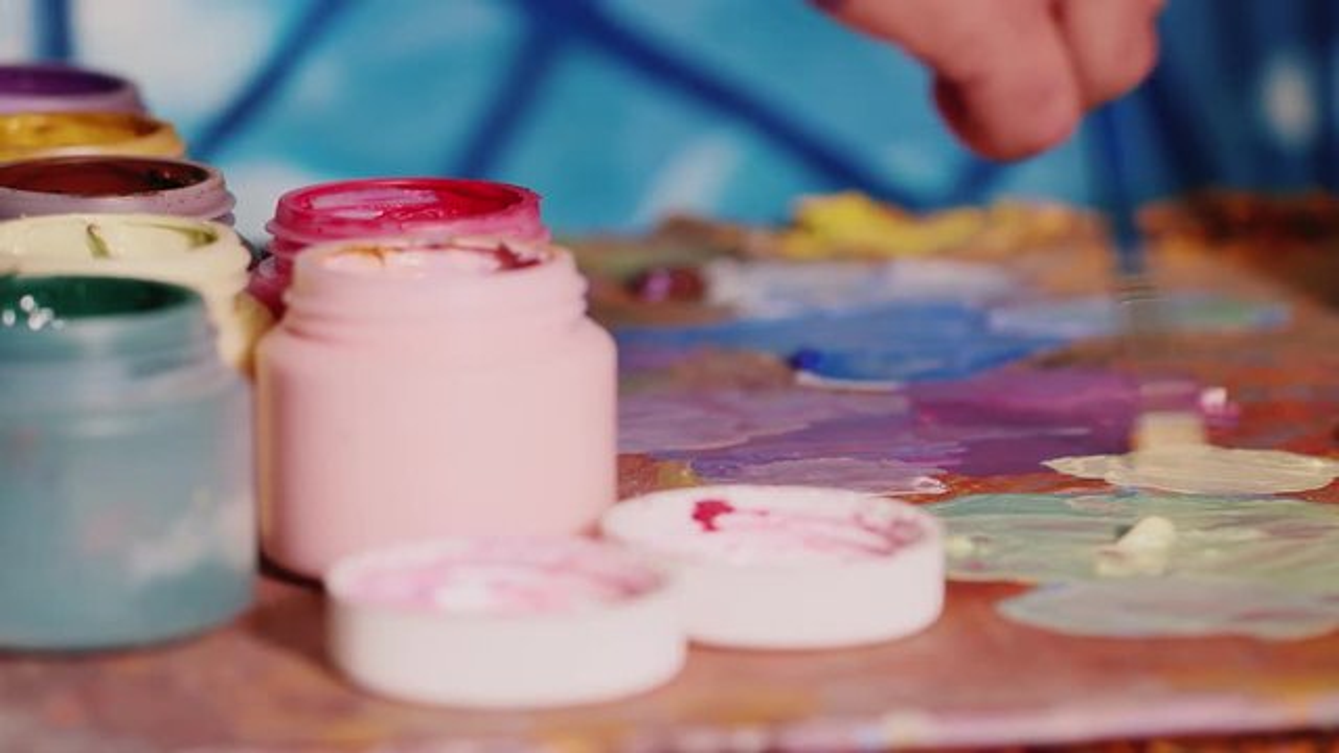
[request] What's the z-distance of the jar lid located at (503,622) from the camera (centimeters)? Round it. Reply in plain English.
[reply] Approximately 42 centimeters.
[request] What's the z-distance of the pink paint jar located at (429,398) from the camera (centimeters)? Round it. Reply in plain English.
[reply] Approximately 45 centimeters.
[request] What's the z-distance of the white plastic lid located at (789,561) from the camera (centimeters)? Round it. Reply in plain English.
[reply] Approximately 45 centimeters.
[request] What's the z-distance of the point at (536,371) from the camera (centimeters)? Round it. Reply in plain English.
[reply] Approximately 45 centimeters.
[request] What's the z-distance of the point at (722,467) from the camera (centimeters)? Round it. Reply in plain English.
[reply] Approximately 52 centimeters.
